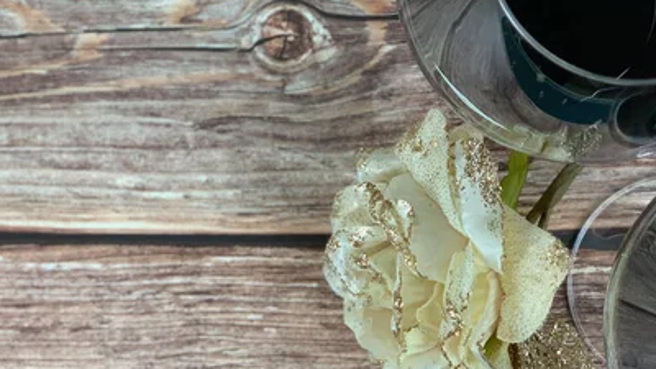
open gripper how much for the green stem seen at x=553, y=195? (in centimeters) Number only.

0.5

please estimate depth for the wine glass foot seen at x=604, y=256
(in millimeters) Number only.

430

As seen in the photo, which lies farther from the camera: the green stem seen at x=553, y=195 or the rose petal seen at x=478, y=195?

green stem

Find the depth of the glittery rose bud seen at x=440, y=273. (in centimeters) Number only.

35.1

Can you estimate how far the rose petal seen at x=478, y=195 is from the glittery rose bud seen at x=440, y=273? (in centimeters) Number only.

2.5

